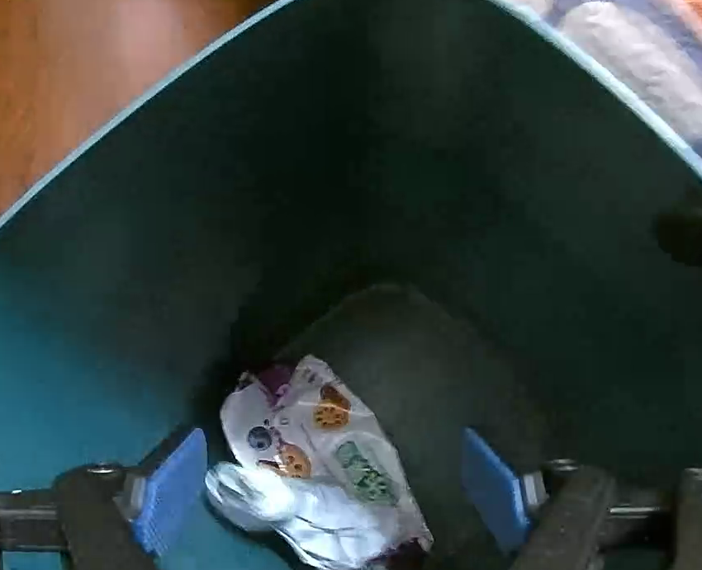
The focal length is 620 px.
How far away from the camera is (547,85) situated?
7.15 inches

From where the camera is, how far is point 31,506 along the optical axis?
86 millimetres

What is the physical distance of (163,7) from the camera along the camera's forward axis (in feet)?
2.25

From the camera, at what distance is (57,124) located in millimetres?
551

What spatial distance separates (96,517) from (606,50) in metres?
0.32

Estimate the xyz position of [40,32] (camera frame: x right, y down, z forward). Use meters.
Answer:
(-0.363, -0.299, 0.619)

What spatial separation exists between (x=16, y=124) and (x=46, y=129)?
0.04 m

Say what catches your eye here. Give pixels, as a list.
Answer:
- dark teal plastic bin (144, 200)

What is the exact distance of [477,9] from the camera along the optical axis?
180mm

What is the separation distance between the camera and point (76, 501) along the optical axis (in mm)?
84

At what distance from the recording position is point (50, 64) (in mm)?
594

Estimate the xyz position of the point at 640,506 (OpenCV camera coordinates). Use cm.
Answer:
(4.7, 3.6, 8.8)

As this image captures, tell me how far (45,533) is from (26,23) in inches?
28.79

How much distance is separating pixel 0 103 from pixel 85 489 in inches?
23.83

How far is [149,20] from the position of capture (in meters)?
0.67
